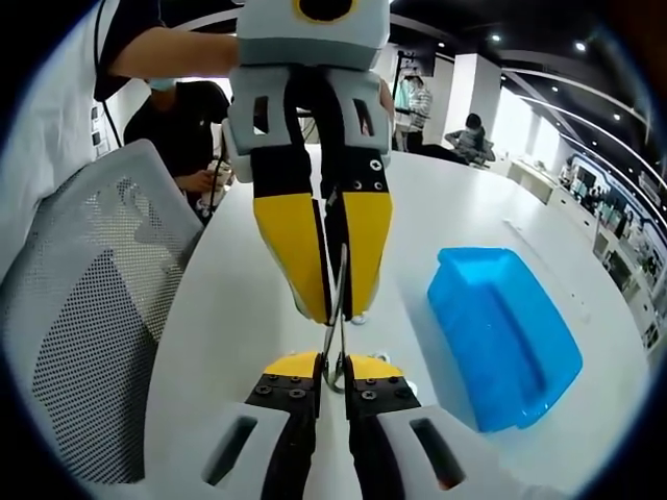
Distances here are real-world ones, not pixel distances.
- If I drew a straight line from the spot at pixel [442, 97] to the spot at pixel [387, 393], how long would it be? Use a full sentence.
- The spot at pixel [387, 393] lies at a distance from the spot at pixel [442, 97] of about 182.7 inches.
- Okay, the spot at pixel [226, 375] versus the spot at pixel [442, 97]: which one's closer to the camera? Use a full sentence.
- Comparing how far the spot at pixel [226, 375] and the spot at pixel [442, 97] are from the camera, the nearer is the spot at pixel [226, 375].
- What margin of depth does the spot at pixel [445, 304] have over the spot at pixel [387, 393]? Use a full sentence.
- The additional distance from the camera to the spot at pixel [445, 304], beyond the spot at pixel [387, 393], is 4.2 inches.
